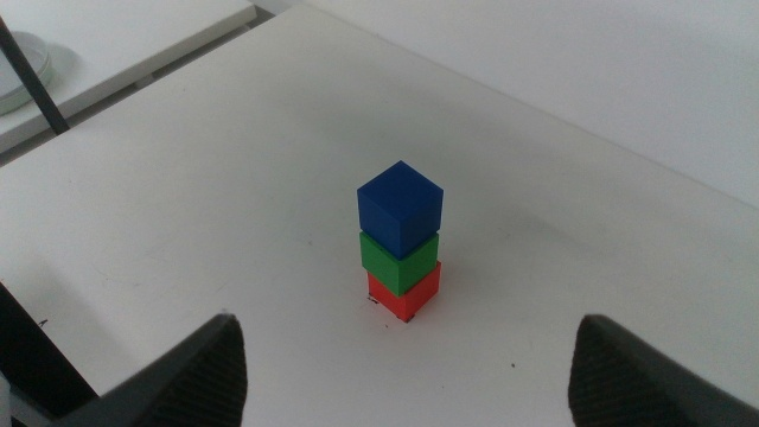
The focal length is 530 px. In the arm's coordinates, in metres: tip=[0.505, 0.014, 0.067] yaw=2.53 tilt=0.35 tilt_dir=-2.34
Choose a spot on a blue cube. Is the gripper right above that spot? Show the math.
Blue cube: at (399, 197)
Spot straight below the gripper: (364, 253)
Offset right in the picture ≈ 0.023 m
Offset up in the picture ≈ 0.045 m
Picture right, in the arm's axes = (cos(yaw), sin(yaw)) = (cos(2.53), sin(2.53)) = (-0.819, 0.574)
Picture up, in the arm's axes = (-sin(yaw), cos(yaw)) = (-0.574, -0.819)
Move = offset right · picture right + offset up · picture up = 0.023 · (-0.819, 0.574) + 0.045 · (-0.574, -0.819) = (-0.045, -0.024) m
New position = tip + move = (0.505, 0.014) + (-0.045, -0.024) = (0.460, -0.010) m
Distance to move = √((-0.045)² + (-0.024)²) = 0.051 m
Lined up (within 0.02 m)? 0.051 ≥ 0.02, so no
